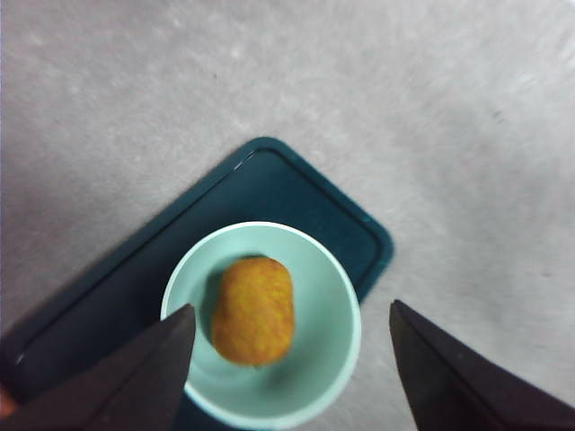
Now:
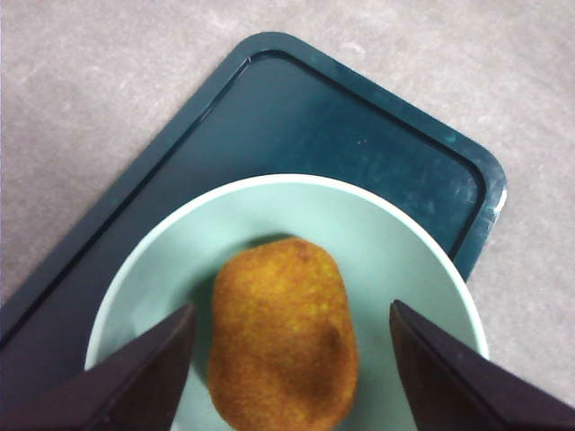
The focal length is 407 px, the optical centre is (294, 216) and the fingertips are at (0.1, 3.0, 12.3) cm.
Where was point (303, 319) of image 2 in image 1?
[269, 297]
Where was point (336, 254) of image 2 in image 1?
[290, 269]
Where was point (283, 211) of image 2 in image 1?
[264, 242]
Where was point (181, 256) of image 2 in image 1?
[208, 258]
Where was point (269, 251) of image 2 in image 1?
[256, 262]
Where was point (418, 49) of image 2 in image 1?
[356, 162]
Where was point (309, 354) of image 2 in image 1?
[270, 315]
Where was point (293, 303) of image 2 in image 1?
[265, 289]
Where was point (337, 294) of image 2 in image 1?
[289, 289]
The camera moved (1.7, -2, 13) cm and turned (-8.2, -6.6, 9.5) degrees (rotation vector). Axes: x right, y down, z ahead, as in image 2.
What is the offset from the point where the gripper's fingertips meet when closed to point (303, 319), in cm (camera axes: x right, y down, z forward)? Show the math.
Same point in image 1: (269, 297)
Lens distortion: small
Corrected for the turn = (269, 297) rotated by (8.2, 6.6, -9.5) degrees = (325, 237)
Disparity in y = 237 - 319 = -82 px
Pixels from centre = 237 - 216 = 21 px
Depth = (focal length * move down - pixels from centre * move ahead) / disparity = (407 * (-2) - 21 * 13) / (-82) = (-814 - 273) / (-82) = -1087 / (-82) = 13.3 cm
Right of the camera = (x - centre x) * depth / focal length = (303 - 294) * 13.3 / 407 = 0.3 cm
Down from the camera = (y - centre y) * depth / focal length = (319 - 216) * 13.3 / 407 = 3.4 cm
From the fingertips = (right, down, depth) - fingertips = (0.3, 3.4, 13.3) - (0.1, 3.0, 12.3) = (0.2, 0.4, 1.0) cm
Is that point where the fingertips would close? maybe
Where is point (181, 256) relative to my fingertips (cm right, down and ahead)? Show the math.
Same point in image 1: (208, 258)
Lens distortion: small
Corrected for the turn = (208, 258) rotated by (8.2, 6.6, -9.5) degrees = (259, 209)
Disparity in x = 259 - 181 = 78 px
Pixels from centre = 259 - 294 = -35 px
Depth = (focal length * move right - pixels from centre * move ahead) / disparity = (407 * 1.7 - (-35) * 13) / 78 = (691.9 - (-455)) / 78 = 1146.9 / 78 = 14.7 cm
Right of the camera = (x - centre x) * depth / focal length = (181 - 294) * 14.7 / 407 = -4.1 cm
Down from the camera = (y - centre y) * depth / focal length = (256 - 216) * 14.7 / 407 = 1.4 cm
From the fingertips = (right, down, depth) - fingertips = (-4.1, 1.4, 14.7) - (0.1, 3.0, 12.3) = (-4.2, -1.6, 2.4) cm
Is that point where the fingertips would close? no
